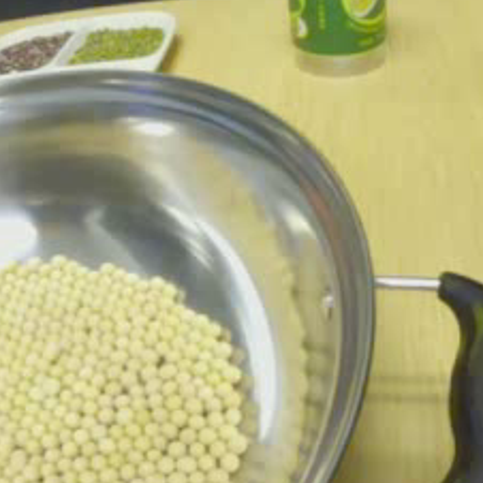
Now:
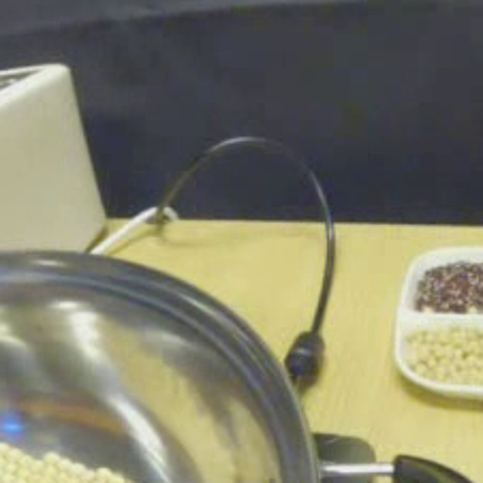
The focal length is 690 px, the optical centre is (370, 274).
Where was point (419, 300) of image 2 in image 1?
out of view
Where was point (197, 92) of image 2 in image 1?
out of view
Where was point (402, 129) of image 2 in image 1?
out of view
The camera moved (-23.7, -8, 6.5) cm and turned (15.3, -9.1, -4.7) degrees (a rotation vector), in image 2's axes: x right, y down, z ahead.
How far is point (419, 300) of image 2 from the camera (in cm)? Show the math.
Same point in image 1: out of view, so can't triangulate
Depth by eye ≈ 44.5 cm
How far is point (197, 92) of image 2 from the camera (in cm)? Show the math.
Same point in image 1: out of view, so can't triangulate
Depth by eye ≈ 63.3 cm
